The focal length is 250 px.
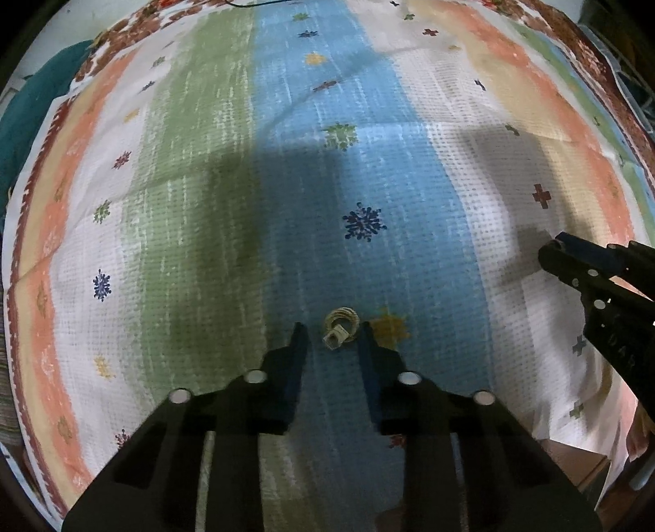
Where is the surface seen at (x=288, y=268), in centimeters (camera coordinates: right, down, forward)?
(-2.2, -0.1, 12.8)

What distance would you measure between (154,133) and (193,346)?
17.8cm

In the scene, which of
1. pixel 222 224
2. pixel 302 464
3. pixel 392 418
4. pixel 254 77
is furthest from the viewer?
pixel 254 77

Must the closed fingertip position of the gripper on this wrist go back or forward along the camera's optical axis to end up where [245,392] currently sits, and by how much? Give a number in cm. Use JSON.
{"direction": "back", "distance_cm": 6.2}

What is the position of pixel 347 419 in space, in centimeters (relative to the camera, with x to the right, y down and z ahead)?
(0.8, 7.5, 11.0)

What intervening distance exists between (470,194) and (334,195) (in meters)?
0.083

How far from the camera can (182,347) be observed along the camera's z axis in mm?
116

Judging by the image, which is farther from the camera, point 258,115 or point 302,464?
point 258,115

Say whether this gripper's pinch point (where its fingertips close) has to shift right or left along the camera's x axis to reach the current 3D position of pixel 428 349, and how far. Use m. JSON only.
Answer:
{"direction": "right", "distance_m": 0.050}

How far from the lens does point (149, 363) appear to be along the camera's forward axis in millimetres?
112

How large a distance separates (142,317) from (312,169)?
0.137 m

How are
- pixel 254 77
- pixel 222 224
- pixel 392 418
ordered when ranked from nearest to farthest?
pixel 392 418, pixel 222 224, pixel 254 77

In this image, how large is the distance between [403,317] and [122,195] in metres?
0.214

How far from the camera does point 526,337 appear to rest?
0.114 metres

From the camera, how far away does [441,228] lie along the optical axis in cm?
12.9

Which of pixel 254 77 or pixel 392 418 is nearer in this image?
pixel 392 418

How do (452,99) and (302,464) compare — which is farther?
(452,99)

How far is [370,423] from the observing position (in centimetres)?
10.9

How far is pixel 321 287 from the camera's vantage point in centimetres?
12.6

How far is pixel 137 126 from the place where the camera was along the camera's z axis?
6.06 inches

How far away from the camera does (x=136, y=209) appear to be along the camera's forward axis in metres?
0.134

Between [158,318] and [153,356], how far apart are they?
0.076ft

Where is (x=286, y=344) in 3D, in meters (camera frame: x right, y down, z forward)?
(-0.022, 0.036, 0.119)

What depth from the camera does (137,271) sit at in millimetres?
125

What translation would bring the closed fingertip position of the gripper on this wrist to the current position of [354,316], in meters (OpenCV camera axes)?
(0.011, -0.012, -0.008)

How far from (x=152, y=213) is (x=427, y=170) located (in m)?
0.179

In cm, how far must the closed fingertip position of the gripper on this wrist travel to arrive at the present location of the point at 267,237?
6.2
